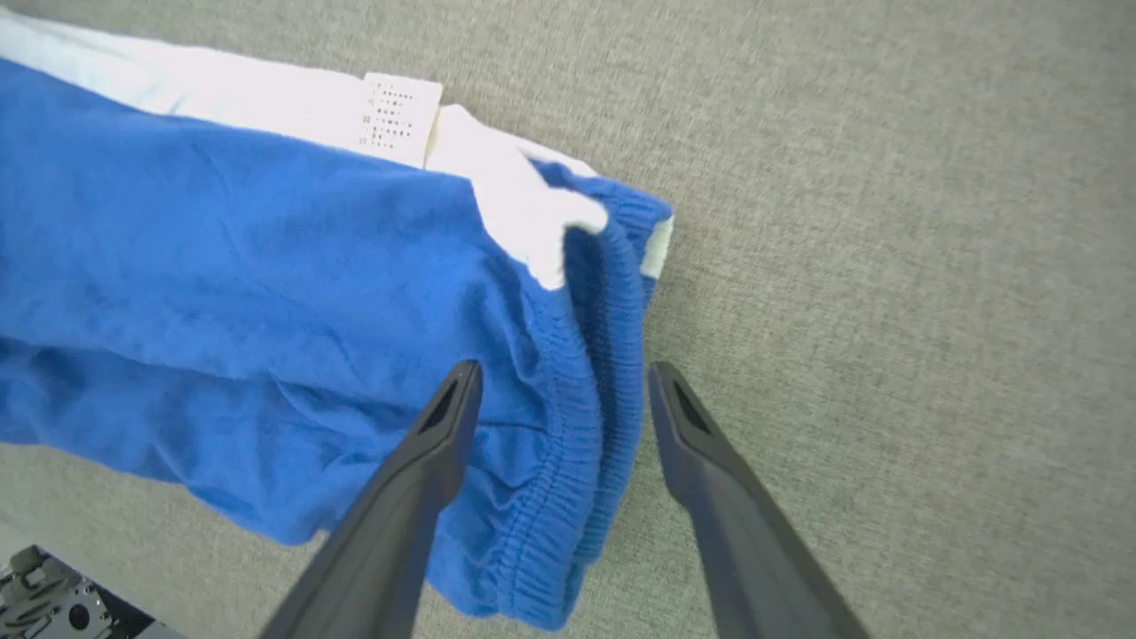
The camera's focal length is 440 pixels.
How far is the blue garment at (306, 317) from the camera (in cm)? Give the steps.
Actual span ≈ 12.0 cm
Opposite edges: (266, 535), (337, 150)
Apparent span = √((337 - 266)² + (535 - 150)²) = 391 px
Depth = focal length × actual span / apparent span = 440 × 12.0 / 391 = 13.5 cm
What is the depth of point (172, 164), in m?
0.13
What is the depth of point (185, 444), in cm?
14.0
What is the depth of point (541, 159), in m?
0.13
